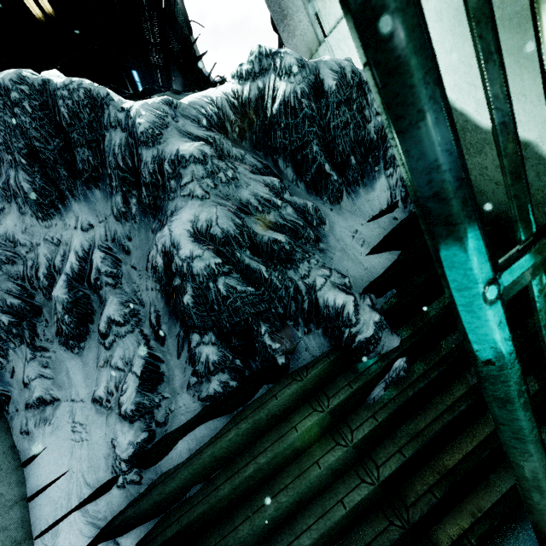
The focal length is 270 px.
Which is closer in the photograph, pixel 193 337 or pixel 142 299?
pixel 193 337

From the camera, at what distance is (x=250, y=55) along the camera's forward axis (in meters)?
1.81

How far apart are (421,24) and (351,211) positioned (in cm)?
171

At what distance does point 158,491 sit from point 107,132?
222 cm

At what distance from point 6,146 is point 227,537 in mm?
2686

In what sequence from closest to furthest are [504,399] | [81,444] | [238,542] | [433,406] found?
[504,399], [238,542], [433,406], [81,444]

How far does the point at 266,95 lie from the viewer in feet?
6.08

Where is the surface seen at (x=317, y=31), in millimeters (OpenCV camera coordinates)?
(398, -2140, 2424)

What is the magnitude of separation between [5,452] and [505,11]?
3.74m

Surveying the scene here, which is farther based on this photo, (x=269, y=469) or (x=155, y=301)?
(x=155, y=301)

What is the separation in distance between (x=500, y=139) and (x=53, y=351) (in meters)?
2.49

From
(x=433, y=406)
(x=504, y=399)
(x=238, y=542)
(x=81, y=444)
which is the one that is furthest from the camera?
(x=81, y=444)

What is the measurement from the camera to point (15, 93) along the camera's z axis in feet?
5.35

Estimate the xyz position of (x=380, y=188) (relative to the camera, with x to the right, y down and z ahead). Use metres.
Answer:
(0.85, -0.67, 2.16)

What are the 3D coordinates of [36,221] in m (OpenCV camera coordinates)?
(-1.64, -0.36, 1.90)

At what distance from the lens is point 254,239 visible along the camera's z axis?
166 cm

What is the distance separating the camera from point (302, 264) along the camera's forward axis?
1.79m

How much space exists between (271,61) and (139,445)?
2.60m

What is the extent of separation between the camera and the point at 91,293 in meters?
1.85

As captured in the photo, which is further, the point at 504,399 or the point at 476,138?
the point at 476,138

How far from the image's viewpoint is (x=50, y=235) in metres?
1.89

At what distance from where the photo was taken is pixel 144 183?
173 centimetres

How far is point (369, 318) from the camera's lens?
1747 mm
